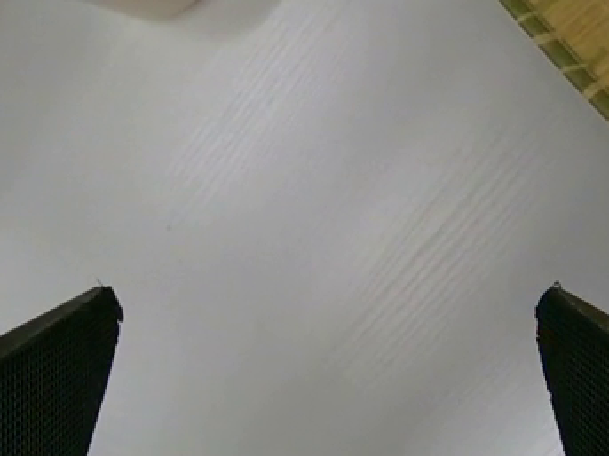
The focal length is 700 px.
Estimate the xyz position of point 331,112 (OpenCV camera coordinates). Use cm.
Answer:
(1.4, -6.2, 37.0)

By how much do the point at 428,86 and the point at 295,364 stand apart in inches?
6.53

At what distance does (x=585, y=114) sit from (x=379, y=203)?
109 mm

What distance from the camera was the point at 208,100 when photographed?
0.40 metres

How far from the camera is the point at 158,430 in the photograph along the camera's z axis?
42.9 centimetres

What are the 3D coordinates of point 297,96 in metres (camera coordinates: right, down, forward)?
(-0.004, -0.072, 0.378)

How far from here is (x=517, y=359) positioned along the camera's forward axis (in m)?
0.33

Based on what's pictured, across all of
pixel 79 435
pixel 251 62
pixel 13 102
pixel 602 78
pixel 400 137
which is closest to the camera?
pixel 79 435

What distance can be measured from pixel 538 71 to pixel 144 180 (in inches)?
9.30

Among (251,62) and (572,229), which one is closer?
(572,229)

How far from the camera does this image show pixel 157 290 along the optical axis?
0.42m

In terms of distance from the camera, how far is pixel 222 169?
15.79 inches

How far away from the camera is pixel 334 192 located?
0.37 metres

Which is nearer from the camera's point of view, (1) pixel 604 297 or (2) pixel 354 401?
(1) pixel 604 297

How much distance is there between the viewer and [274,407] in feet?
1.29

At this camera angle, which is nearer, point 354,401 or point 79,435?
point 79,435

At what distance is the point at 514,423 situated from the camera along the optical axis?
33.4 centimetres

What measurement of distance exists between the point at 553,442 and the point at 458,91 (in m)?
0.17

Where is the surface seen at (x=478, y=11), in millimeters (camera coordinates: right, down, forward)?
(85, -106, 332)

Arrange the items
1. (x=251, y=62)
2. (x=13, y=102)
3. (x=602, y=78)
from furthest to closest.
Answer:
(x=13, y=102)
(x=251, y=62)
(x=602, y=78)

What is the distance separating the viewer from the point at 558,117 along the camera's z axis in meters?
0.32

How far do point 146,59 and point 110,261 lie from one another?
0.13m

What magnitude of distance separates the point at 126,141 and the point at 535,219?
24.7cm
